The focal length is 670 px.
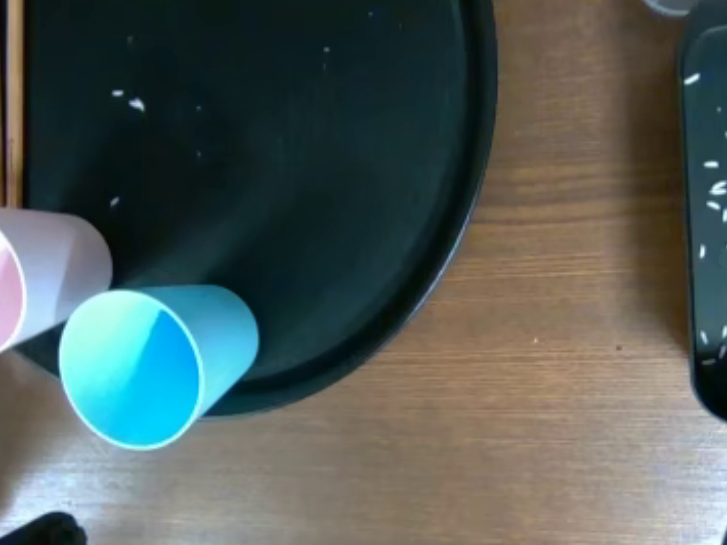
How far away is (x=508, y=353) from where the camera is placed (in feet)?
1.147

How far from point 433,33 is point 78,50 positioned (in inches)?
8.02

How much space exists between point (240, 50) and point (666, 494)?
0.327 m

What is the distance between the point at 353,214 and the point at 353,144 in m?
0.036

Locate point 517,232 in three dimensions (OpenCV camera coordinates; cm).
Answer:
(7.9, -2.0, 33.9)

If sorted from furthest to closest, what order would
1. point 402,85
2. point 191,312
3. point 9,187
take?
point 9,187
point 402,85
point 191,312

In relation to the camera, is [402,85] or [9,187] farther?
[9,187]

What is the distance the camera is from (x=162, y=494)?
1.404 ft

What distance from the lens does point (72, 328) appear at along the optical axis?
32.0 centimetres

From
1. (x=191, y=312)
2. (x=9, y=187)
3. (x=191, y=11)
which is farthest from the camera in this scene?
(x=9, y=187)

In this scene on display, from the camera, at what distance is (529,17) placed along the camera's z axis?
0.323 metres

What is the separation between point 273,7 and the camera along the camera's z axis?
1.165ft

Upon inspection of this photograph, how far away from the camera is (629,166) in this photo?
320 millimetres

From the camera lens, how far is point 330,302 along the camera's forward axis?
37.0 cm

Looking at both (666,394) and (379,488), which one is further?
(379,488)

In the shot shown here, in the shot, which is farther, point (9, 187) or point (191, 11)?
point (9, 187)

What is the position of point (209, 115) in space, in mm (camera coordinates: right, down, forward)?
(-83, -85, 374)

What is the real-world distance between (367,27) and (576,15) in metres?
0.102

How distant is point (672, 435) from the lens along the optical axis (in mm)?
332

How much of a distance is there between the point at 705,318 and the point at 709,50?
12.5 cm

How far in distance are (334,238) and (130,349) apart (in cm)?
12.3

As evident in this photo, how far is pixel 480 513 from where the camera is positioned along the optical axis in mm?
368

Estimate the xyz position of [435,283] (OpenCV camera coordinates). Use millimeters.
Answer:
(37, 6, 335)
